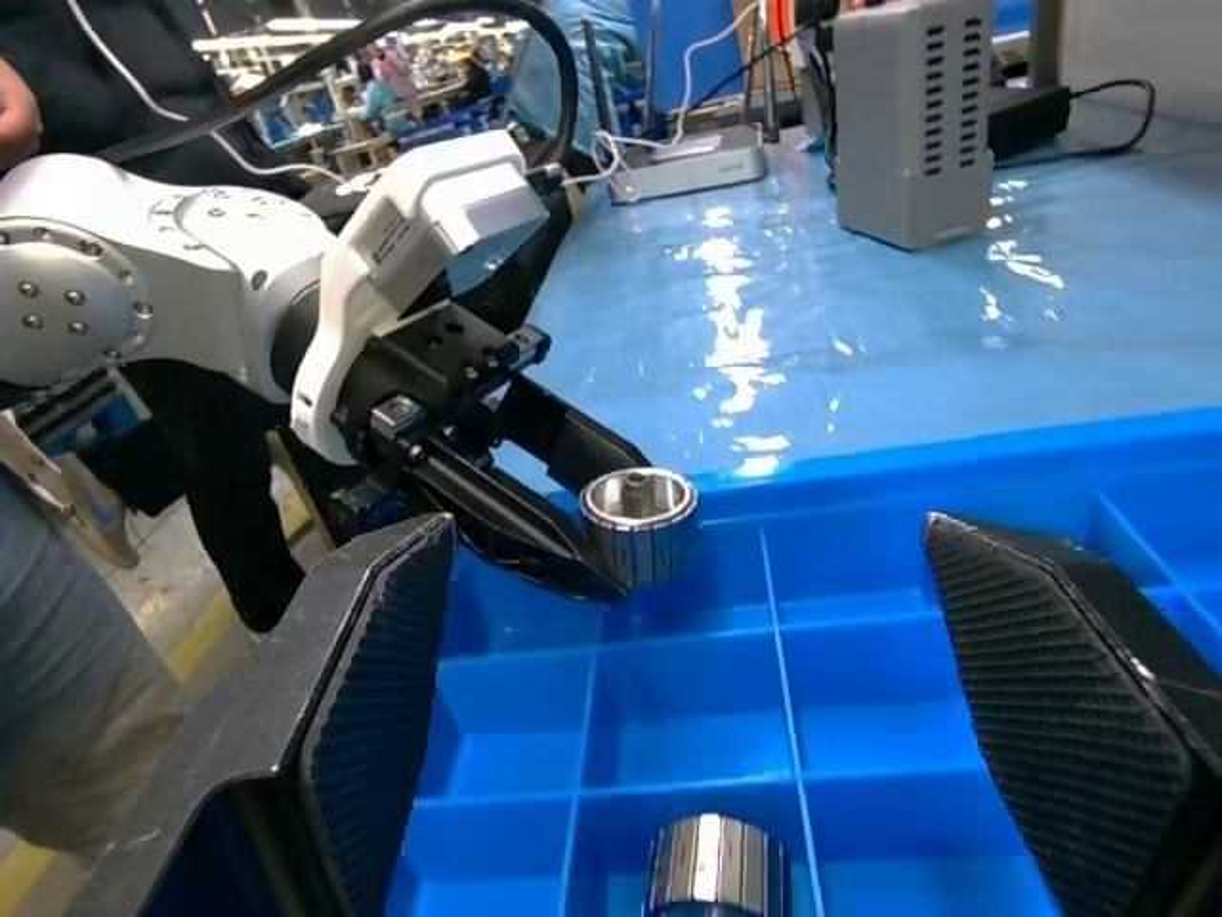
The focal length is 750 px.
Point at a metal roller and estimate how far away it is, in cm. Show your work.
Position in the image: (652, 497)
Edges: (636, 468), (643, 585)
Apparent span = sqrt((643 - 636)**2 + (585 - 468)**2) = 117 px
Real span ~ 3.6 cm
Depth = focal length * real span / apparent span = 750 * 3.6 / 117 = 23.1 cm
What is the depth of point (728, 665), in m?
0.216
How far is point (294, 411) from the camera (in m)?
0.230
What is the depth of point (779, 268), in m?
0.612
